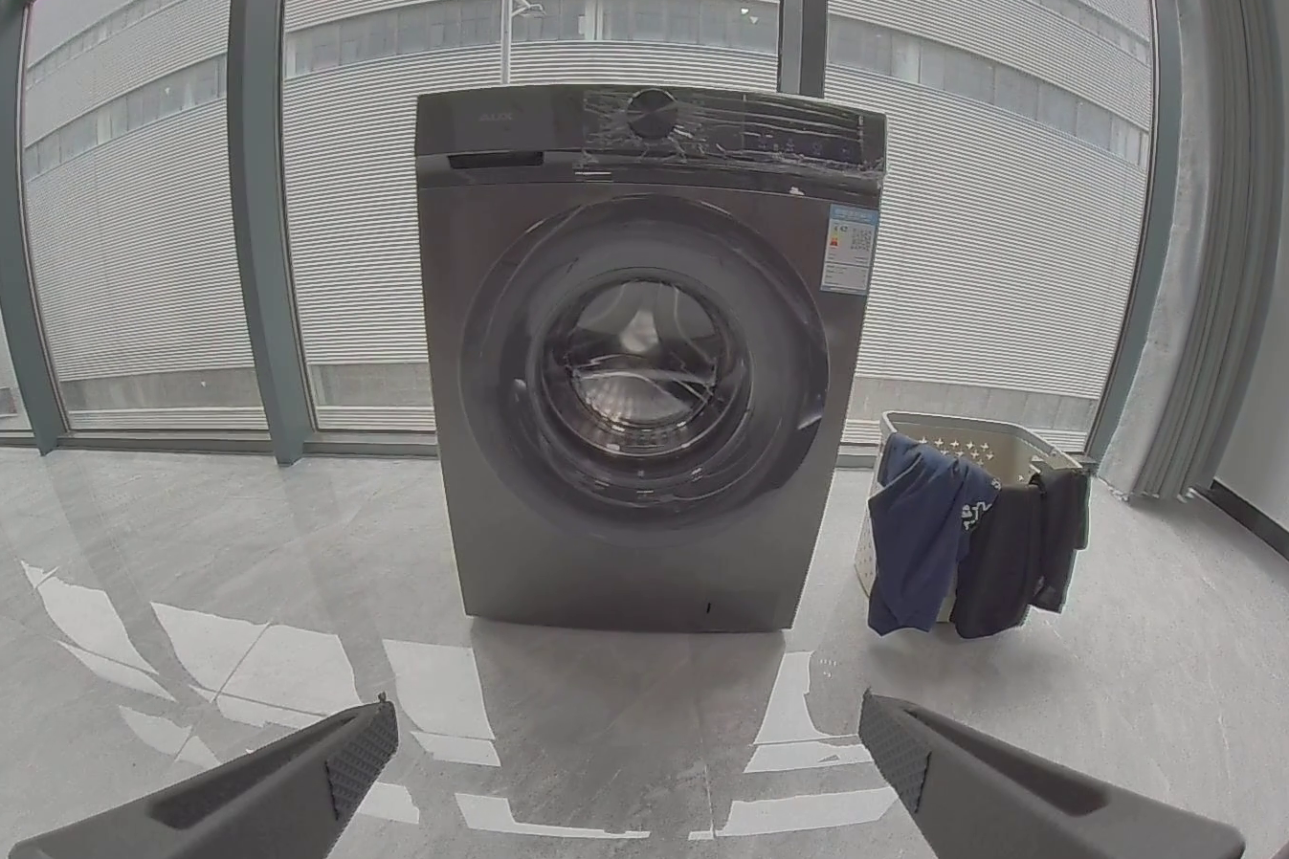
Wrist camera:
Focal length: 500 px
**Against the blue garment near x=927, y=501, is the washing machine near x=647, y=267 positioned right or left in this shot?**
left

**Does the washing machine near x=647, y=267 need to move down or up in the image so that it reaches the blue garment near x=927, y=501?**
down

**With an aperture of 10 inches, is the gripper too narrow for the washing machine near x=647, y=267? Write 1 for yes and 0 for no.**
1

